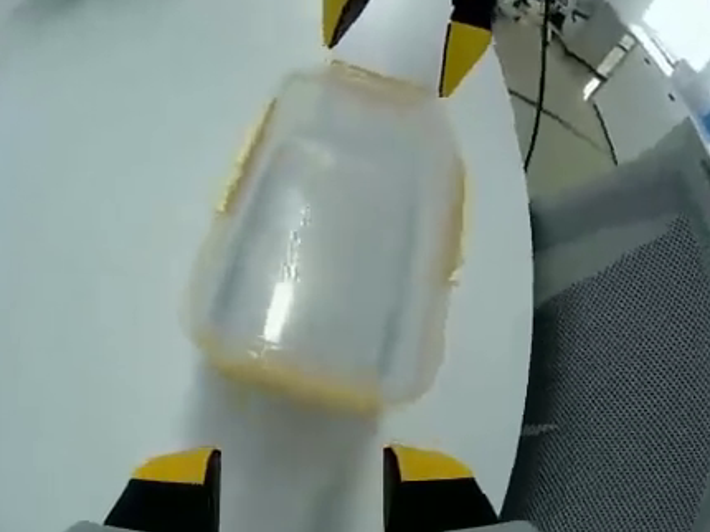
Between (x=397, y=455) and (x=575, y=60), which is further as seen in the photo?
(x=575, y=60)

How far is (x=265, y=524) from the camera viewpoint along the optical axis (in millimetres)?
154

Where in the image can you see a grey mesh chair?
(633,365)

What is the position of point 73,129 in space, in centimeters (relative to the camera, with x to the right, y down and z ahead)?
(-23.0, -12.1, 20.6)

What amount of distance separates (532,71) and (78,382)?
8.729 ft

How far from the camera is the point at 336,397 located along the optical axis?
0.192 metres

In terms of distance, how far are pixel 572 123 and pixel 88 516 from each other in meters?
2.573

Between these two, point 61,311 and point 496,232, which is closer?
point 61,311

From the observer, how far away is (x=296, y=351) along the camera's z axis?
196 millimetres

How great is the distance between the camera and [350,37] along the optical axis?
31.7cm

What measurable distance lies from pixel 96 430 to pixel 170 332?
79mm

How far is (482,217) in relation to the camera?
10.55 inches

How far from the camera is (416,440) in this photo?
195 millimetres

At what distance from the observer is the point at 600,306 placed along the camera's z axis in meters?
0.231

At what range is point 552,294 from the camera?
0.894ft

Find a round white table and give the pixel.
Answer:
[14,266]

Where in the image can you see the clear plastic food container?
(331, 242)

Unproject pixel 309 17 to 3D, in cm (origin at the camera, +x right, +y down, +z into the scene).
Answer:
(-4.2, -27.9, 31.8)

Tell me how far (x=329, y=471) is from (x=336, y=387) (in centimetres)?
5.1

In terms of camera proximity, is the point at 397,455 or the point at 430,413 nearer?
the point at 397,455
